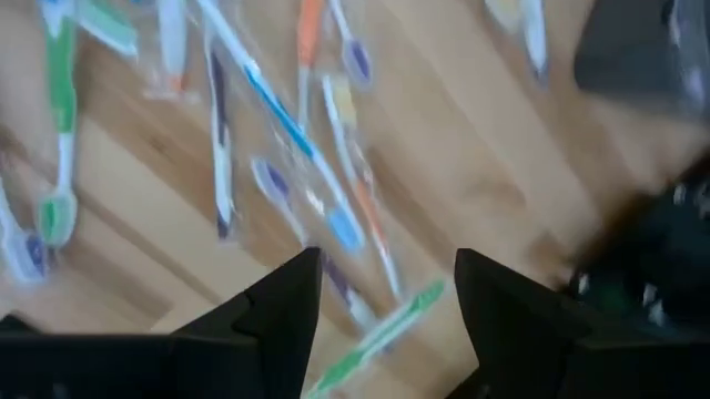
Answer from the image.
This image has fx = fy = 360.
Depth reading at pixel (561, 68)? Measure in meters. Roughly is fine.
I'd estimate 0.26 m.
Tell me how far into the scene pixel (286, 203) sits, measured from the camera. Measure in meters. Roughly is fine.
Somewhere near 0.24 m.
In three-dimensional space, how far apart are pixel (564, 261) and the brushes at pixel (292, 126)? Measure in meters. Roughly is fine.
Somewhere around 0.25 m.
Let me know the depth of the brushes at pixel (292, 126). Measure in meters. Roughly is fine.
Estimated at 0.23 m.
